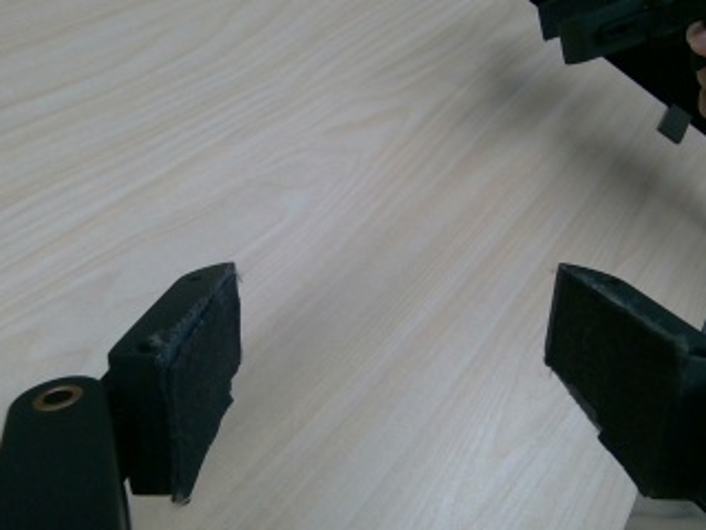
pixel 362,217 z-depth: 273 mm
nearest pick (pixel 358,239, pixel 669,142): pixel 358,239
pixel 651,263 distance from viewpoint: 316 mm
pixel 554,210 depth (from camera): 315 mm
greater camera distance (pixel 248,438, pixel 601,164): pixel 601,164
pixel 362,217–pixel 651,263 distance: 199 mm
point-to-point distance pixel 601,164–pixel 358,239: 207 mm
